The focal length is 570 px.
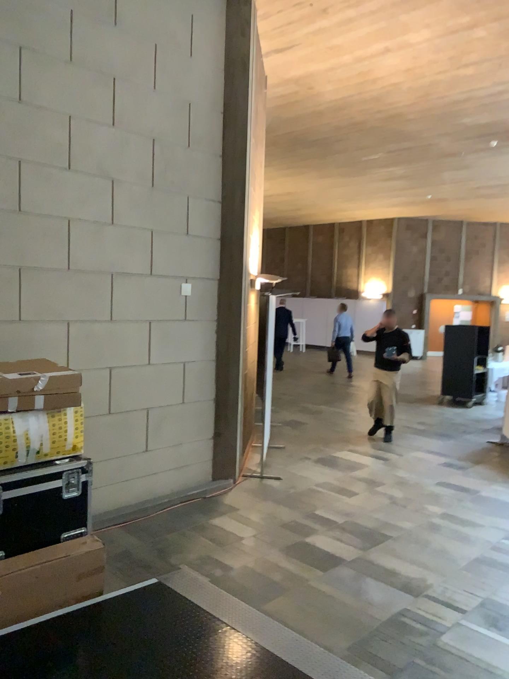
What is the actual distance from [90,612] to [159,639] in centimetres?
60

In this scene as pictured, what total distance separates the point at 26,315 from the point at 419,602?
11.1 feet

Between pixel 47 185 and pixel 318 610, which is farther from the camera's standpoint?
pixel 47 185

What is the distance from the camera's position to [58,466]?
354 centimetres

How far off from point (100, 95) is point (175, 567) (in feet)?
11.8

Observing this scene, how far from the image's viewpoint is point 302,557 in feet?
13.6

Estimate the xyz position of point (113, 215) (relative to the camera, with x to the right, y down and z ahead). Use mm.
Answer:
(-1172, -1015, 4699)

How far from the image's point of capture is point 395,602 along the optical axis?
3582 millimetres

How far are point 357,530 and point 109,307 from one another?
9.03 ft

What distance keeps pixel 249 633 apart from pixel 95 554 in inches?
42.2

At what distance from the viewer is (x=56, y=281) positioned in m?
4.40

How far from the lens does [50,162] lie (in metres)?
4.28

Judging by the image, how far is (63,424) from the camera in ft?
11.8

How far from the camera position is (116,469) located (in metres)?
4.88

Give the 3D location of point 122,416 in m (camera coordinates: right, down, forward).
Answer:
(-1.15, 0.68, 4.88)

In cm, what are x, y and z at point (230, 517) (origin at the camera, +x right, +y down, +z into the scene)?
(-21, 153, 482)

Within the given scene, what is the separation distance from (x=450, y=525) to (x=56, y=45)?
16.2ft

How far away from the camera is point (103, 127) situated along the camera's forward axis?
453 cm

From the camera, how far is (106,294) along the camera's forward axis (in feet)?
15.5
